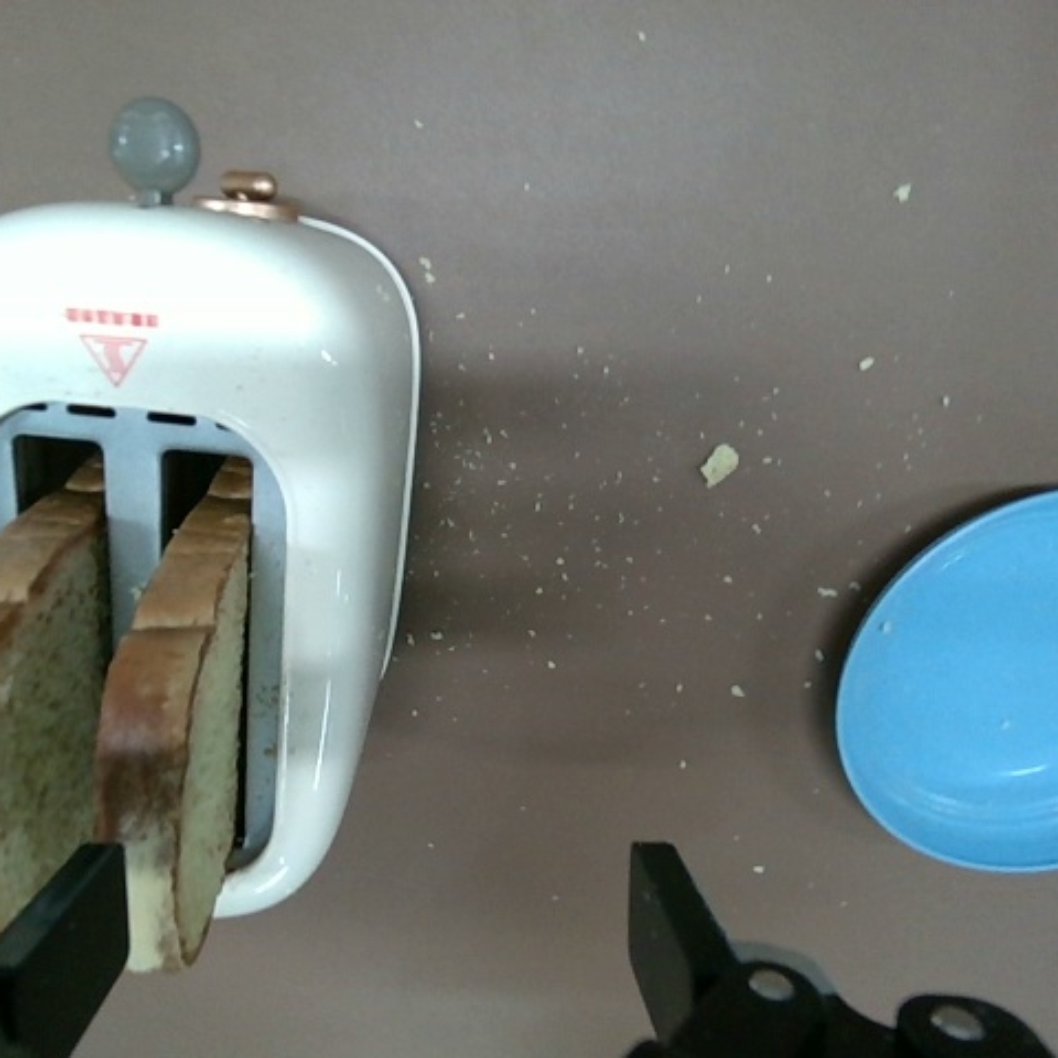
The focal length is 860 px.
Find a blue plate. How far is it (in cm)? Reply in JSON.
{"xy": [988, 671], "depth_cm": 40.9}
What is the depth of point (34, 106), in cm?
35.1
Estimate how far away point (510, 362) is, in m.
0.377
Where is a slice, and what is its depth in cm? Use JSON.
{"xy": [170, 721], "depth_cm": 18.0}
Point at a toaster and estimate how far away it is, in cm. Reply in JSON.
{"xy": [150, 336], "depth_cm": 21.8}
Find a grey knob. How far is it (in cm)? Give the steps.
Position in the image: (155, 153)
Edge pixels: (123, 178), (186, 115)
Span in the image = √((186 - 123)² + (178 - 115)²) = 89 px
Actual span ≈ 2.3 cm
Depth = focal length · actual span / span in the image = 860 · 2.3 / 89 = 22.2 cm
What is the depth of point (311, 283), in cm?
22.3
